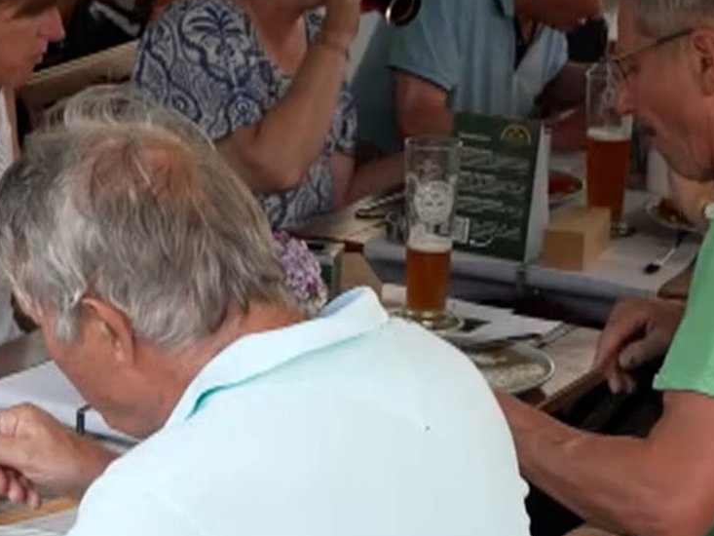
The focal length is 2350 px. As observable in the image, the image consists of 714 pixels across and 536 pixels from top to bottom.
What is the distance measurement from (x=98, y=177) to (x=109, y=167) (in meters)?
0.02

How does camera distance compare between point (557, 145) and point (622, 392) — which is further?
point (557, 145)

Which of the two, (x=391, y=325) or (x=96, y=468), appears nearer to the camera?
(x=391, y=325)

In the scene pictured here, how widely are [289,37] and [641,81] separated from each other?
156cm

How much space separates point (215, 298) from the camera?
198 centimetres

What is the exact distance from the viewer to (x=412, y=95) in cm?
496

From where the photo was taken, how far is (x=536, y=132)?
3.99 metres

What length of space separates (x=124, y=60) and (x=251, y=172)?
0.82m

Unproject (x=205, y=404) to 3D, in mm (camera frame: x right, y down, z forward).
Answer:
(-124, 112, 1925)

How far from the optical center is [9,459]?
2.57 metres

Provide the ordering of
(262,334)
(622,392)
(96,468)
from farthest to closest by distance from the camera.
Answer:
(622,392)
(96,468)
(262,334)

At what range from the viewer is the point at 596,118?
14.3 feet

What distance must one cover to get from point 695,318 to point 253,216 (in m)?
0.84

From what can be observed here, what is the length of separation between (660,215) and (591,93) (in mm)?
262

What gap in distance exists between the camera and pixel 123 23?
7599mm

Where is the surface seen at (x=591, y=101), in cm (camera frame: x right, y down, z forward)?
(43, -31, 435)

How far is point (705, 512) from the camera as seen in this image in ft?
8.94

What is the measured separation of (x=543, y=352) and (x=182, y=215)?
160cm

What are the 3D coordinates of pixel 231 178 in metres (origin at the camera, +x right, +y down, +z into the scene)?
(-0.11, -0.08, 2.06)

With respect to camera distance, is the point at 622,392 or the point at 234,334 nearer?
the point at 234,334

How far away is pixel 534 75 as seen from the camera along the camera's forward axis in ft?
16.8

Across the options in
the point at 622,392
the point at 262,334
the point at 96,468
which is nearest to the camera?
the point at 262,334

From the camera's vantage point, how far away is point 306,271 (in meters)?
3.04
